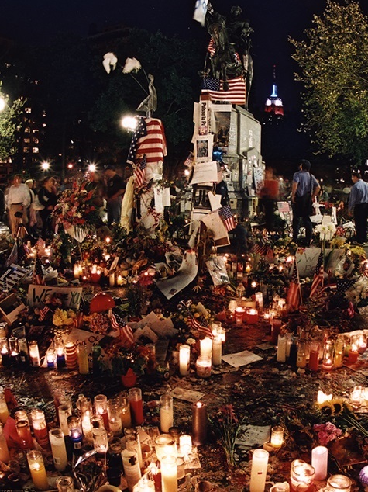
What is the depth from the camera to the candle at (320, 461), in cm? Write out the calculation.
Edge pixels: (320, 445), (318, 480)
Real size across the line of sight ≈ 30.2 cm
Size in the image = √((320 − 318)² + (480 − 445)²) = 35 px
Focal length ≈ 550 px
Distance from the camera = focal length × real size ÷ size in the image = 550 × 30.2 ÷ 35 = 474.6 cm
